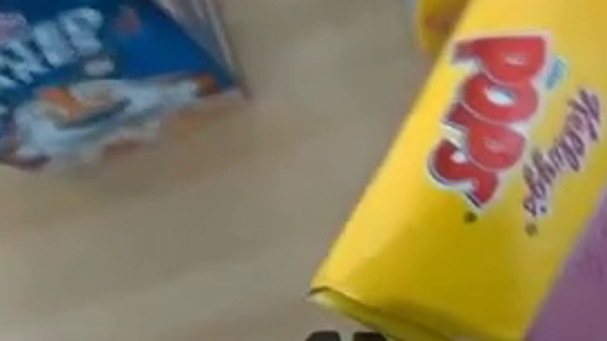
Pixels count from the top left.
Taking the spot at pixel (131, 87) as the reference, how far behind it is the spot at pixel (34, 193) in depth? (Unit: millimeters) A rough figure will do.
Answer:
63
Quick one: depth of the spot at pixel (56, 271)? (Unit: millimeters) A rough figure will do.
Answer:
241
Could you estimate how far the spot at pixel (134, 91) is from the camera? (Unit: millimeters) A rough figure will do.
Answer:
187
How far is the spot at pixel (479, 306) away from the spot at pixel (546, 151)? (Unit: millimeters) A rough figure will do.
Answer:
23
Which has the larger depth value, the spot at pixel (231, 40) or the spot at pixel (479, 306)?
Answer:
spot at pixel (231, 40)
Does the spot at pixel (546, 151) fall at a range of less than 200 mm from the camera? Reply YES or NO.
Answer:
YES
how far apart the spot at pixel (34, 193) and the spot at pixel (134, 91)
(Unit: millimeters) A rough figure will do.
Answer:
82
How much is the distance from the spot at pixel (131, 87) to the spot at pixel (231, 40)? (Unit: millimeters) A rough figure will do.
Answer:
65
